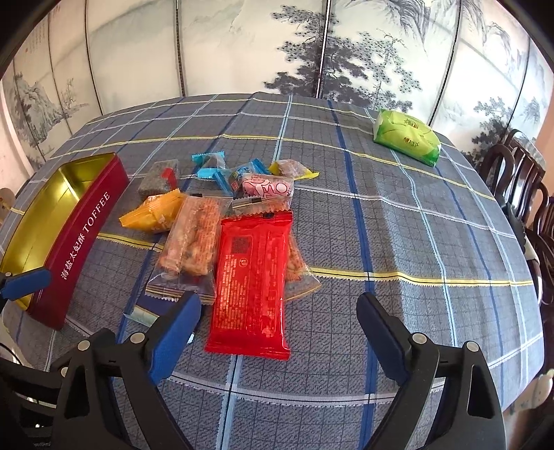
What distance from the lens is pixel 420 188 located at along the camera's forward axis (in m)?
0.269

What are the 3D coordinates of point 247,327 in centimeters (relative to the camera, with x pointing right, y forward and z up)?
(-2.1, 13.3, -6.3)

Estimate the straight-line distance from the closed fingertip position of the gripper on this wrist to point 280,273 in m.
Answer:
0.021

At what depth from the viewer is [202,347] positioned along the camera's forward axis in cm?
13.8

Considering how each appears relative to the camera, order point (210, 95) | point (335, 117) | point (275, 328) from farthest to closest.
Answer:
1. point (210, 95)
2. point (335, 117)
3. point (275, 328)

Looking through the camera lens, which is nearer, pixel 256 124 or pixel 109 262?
pixel 109 262

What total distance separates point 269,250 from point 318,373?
0.330 ft

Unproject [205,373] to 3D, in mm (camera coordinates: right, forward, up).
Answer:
(-53, 126, -102)

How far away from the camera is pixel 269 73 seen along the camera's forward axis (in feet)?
1.812

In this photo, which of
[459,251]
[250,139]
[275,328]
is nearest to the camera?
[275,328]

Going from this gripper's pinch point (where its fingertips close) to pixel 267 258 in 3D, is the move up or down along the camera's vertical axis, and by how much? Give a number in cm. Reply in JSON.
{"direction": "up", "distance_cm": 2.0}

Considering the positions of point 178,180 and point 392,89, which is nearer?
point 178,180

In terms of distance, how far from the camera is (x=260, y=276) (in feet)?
0.486

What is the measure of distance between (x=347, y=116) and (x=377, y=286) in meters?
0.402

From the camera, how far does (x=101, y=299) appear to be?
0.483ft

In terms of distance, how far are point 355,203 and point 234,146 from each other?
19.6 centimetres

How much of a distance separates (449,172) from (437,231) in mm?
218

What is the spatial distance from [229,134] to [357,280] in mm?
297

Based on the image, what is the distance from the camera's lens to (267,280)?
0.147 m

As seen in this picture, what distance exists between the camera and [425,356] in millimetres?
54

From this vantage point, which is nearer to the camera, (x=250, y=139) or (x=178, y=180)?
(x=178, y=180)

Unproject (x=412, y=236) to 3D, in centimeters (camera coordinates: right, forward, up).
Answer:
(15.7, 21.4, -0.2)

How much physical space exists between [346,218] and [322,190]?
4.9cm

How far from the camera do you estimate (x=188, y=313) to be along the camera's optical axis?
9.2 centimetres

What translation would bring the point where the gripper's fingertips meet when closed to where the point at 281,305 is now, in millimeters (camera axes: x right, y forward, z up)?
(1, 10, -11)

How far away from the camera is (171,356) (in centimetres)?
7.1

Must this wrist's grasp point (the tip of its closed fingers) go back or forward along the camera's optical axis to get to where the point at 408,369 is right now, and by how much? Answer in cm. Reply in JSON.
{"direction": "back", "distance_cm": 7.5}
